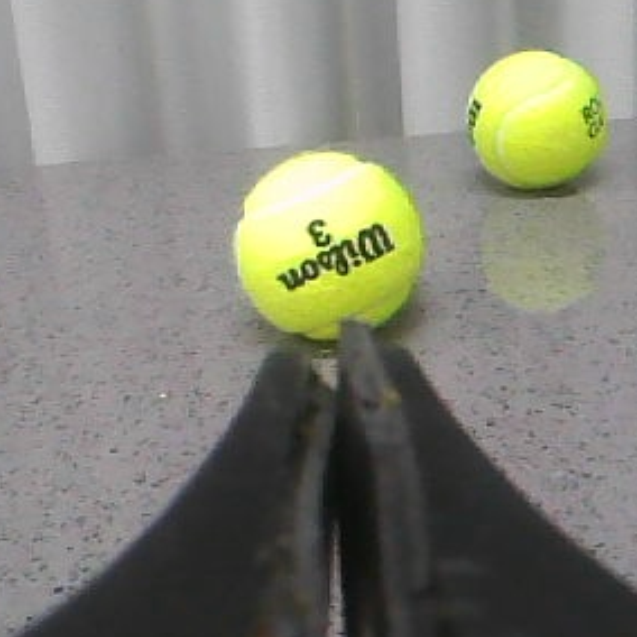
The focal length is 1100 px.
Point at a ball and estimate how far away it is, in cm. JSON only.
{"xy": [326, 232], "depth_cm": 37.0}
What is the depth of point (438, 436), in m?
0.096
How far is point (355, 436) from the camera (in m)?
0.104
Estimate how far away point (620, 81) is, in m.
0.669
